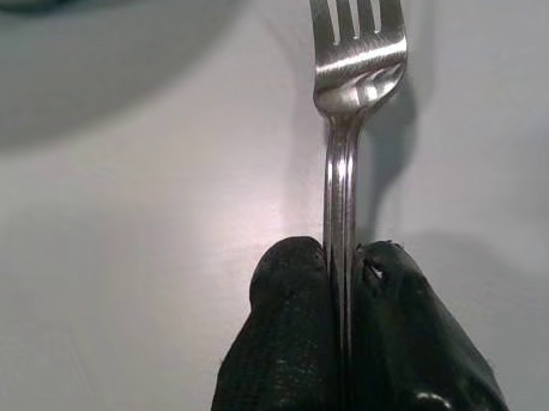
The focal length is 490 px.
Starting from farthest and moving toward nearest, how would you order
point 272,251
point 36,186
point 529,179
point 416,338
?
1. point 36,186
2. point 529,179
3. point 272,251
4. point 416,338

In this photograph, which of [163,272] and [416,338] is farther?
[163,272]

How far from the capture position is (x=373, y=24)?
115mm

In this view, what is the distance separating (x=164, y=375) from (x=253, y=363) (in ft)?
0.181

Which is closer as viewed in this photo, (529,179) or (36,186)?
(529,179)

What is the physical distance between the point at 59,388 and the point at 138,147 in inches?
2.70

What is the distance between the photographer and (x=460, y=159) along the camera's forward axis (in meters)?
0.123

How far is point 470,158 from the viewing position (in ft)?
0.402

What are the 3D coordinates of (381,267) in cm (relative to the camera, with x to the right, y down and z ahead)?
(1.7, 1.0, 7.8)

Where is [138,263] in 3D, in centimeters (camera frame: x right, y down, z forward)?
(-3.5, 1.5, 12.9)

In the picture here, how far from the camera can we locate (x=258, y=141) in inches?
5.48

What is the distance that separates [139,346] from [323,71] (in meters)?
0.079

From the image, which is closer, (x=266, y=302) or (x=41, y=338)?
(x=266, y=302)

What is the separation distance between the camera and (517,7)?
0.145 meters

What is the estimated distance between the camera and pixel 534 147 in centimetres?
12.2

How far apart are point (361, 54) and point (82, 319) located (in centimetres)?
9.4

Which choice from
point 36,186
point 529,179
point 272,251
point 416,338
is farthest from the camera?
point 36,186

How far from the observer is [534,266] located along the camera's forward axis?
0.107m

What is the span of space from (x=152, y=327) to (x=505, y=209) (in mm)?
89

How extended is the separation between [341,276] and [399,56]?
0.053 metres

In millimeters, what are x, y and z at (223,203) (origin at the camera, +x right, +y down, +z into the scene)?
(-13, 0, 132)

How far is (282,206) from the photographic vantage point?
127mm

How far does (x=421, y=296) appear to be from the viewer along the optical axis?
7.0 cm
